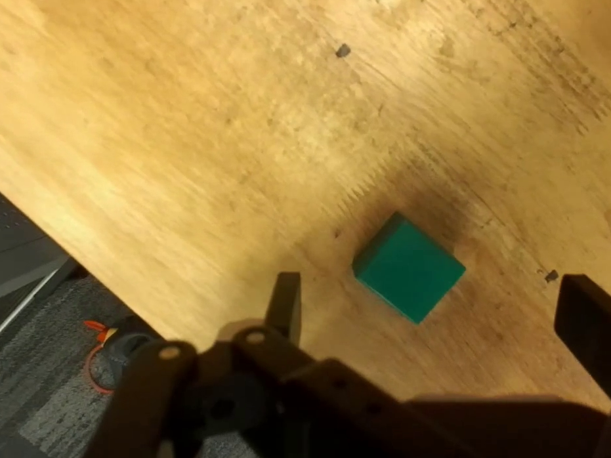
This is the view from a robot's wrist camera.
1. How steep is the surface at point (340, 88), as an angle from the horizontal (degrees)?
0 deg.
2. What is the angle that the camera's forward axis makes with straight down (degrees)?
11 deg.
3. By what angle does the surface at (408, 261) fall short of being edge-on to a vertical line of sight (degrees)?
87 deg.
